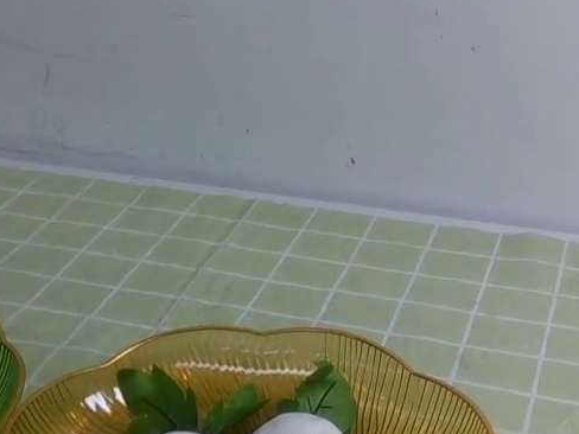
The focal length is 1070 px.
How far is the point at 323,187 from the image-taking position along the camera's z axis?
2.867 feet

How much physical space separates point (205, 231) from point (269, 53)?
145mm

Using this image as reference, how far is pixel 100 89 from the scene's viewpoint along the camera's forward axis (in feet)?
2.937

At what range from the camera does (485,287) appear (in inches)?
29.20

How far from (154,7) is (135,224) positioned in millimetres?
169

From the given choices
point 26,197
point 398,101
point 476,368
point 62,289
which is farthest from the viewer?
point 26,197

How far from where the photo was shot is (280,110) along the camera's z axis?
85.3 centimetres

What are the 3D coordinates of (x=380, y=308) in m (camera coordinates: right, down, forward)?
(0.061, 0.062, 0.720)

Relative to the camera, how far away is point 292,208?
0.858 m

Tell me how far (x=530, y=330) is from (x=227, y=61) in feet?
1.054

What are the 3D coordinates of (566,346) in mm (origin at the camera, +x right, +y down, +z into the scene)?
(174, 82, 675)

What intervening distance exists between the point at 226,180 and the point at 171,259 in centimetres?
13.3

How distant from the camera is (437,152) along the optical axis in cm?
82.6

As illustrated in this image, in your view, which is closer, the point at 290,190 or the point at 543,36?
the point at 543,36

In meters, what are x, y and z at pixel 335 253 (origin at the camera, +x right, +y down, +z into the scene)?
(0.034, 0.027, 0.791)

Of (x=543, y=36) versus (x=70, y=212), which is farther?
(x=70, y=212)

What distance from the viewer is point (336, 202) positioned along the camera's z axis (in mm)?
865

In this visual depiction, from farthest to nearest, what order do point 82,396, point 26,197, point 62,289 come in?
point 26,197 → point 62,289 → point 82,396

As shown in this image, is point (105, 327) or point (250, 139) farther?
point (250, 139)

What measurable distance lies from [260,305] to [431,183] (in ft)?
0.636

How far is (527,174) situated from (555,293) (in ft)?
0.372

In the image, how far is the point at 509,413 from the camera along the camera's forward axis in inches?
24.15

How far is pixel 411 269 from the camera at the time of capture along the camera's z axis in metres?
0.767
